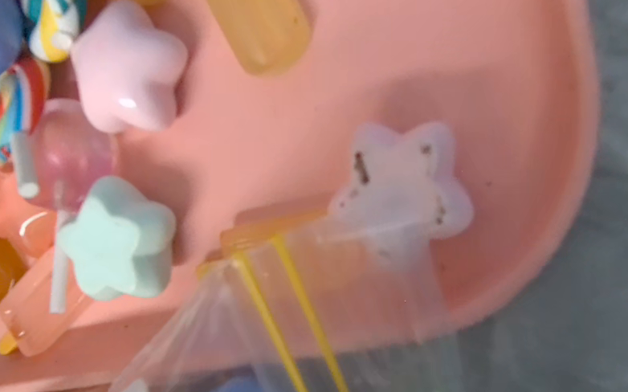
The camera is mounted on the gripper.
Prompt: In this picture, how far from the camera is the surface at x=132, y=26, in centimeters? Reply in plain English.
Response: It's about 11 centimeters away.

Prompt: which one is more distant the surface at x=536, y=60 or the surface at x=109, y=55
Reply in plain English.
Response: The surface at x=109, y=55, it's more distant.

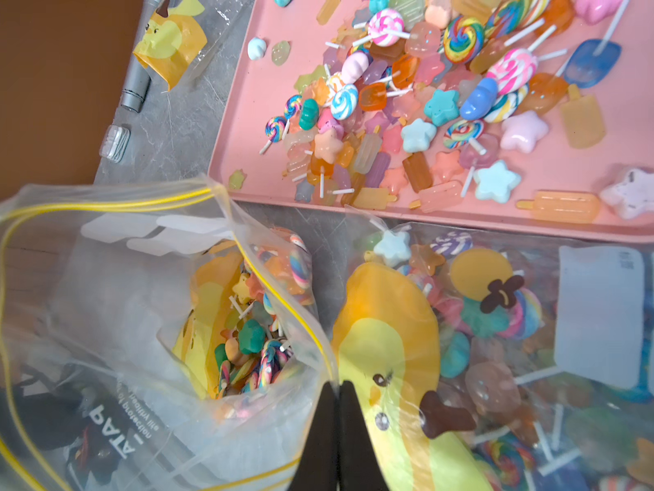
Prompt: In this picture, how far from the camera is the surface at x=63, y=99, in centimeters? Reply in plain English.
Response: It's about 53 centimeters away.

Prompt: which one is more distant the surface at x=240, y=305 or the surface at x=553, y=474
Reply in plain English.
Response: The surface at x=240, y=305, it's more distant.

